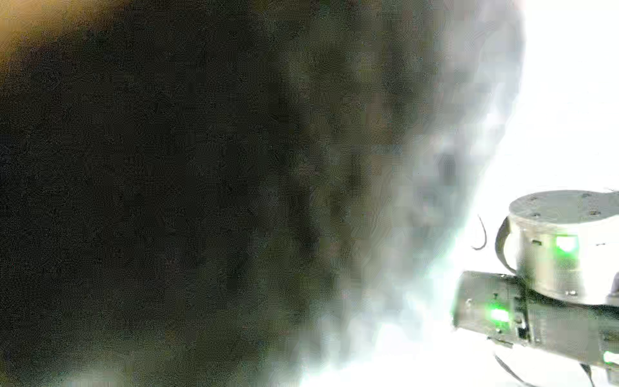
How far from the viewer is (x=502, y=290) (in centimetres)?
19.0

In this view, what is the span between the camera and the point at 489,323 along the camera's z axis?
0.194 m

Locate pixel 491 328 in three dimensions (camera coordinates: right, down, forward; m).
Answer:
(0.165, 0.114, 0.195)

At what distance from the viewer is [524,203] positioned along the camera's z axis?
0.167m

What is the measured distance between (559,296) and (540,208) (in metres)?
0.062

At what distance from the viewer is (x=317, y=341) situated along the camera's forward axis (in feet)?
0.254

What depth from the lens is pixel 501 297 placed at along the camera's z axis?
0.189 metres

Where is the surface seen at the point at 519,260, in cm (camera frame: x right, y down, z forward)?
(17.2, 5.2, 17.7)

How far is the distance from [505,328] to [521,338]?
1.1 cm

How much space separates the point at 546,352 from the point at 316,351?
22.0cm

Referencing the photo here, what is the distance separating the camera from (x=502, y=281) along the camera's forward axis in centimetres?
19.3

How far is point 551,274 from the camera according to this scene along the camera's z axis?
0.158 m

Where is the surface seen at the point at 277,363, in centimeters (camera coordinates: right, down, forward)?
(-0.9, 4.8, 6.5)

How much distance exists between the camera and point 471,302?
0.202m

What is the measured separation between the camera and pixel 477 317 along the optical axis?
199mm

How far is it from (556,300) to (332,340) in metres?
0.205
